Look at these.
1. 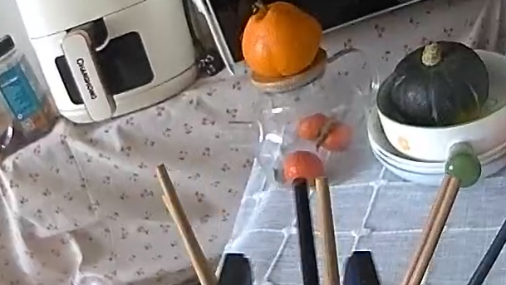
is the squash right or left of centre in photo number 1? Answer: right
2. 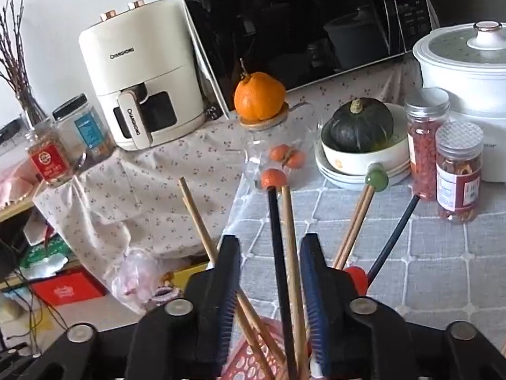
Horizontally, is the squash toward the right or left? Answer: right
